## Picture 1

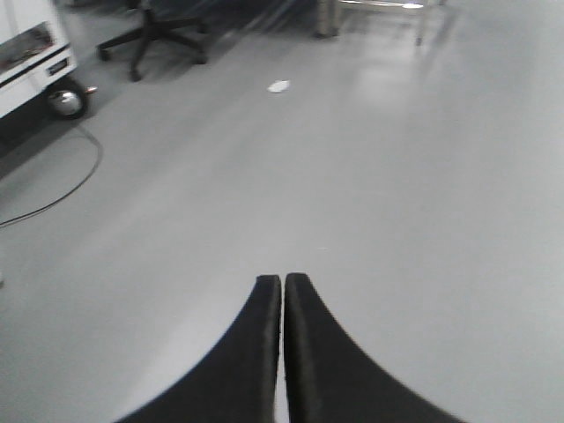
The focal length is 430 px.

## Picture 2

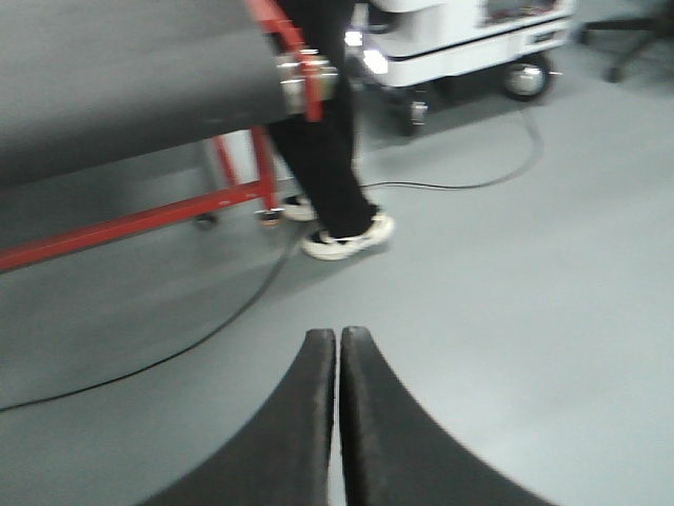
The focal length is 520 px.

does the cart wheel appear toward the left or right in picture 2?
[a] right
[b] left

[a] right

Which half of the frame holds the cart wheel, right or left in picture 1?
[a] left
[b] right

[a] left

